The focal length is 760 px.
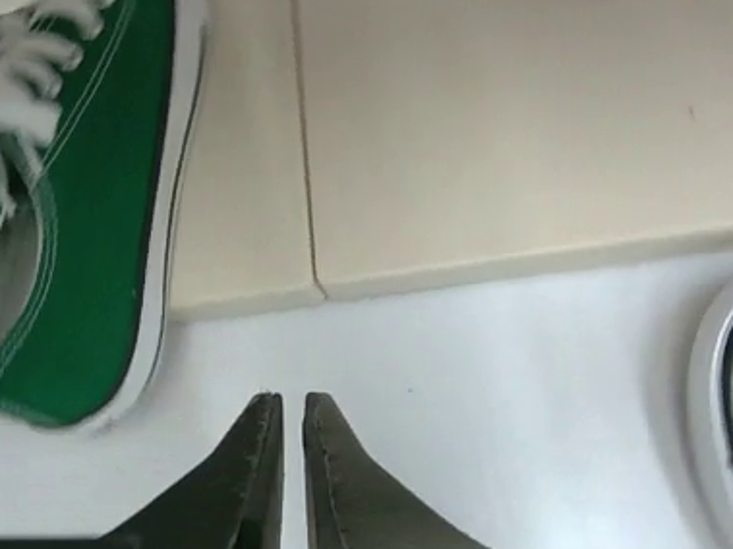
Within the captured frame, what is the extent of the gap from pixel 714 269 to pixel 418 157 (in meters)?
0.118

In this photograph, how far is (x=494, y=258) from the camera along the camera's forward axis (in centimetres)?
29.1

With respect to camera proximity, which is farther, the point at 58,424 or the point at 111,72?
the point at 111,72

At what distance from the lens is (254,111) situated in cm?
31.7

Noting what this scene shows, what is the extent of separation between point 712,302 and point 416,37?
0.152m

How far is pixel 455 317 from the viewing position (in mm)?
307

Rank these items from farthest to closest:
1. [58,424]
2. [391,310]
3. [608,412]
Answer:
1. [391,310]
2. [608,412]
3. [58,424]

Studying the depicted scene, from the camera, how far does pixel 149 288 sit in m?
0.276

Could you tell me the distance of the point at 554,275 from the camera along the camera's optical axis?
0.305 meters

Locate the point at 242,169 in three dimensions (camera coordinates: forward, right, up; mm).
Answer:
(311, -52, 43)

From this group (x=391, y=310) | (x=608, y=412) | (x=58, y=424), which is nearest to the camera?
(x=58, y=424)

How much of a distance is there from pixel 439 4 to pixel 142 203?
0.473ft

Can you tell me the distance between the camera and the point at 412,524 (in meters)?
0.083

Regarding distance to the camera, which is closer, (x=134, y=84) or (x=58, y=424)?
(x=58, y=424)

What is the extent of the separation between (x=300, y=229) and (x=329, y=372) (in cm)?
6.0

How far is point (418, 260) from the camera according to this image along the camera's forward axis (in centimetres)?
29.5

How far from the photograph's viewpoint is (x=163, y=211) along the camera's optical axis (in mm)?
291

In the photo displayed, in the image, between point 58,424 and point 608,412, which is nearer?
point 58,424

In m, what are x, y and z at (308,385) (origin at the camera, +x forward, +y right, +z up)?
(0.309, -0.024, -0.046)

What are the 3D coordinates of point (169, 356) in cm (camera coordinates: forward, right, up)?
(32.3, -8.6, -3.6)

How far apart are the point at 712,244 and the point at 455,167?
0.323ft

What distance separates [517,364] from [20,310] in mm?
184

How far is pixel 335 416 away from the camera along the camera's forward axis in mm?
126
